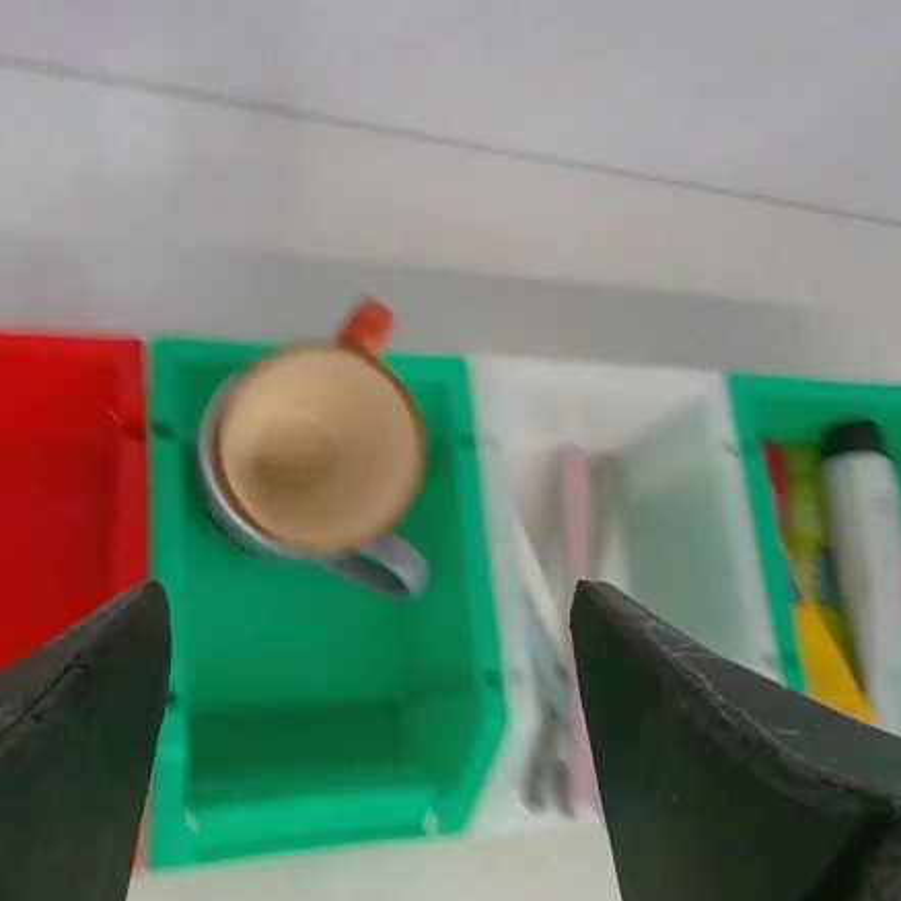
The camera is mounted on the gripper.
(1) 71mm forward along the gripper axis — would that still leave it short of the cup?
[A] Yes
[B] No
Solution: A
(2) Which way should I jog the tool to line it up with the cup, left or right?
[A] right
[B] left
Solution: B
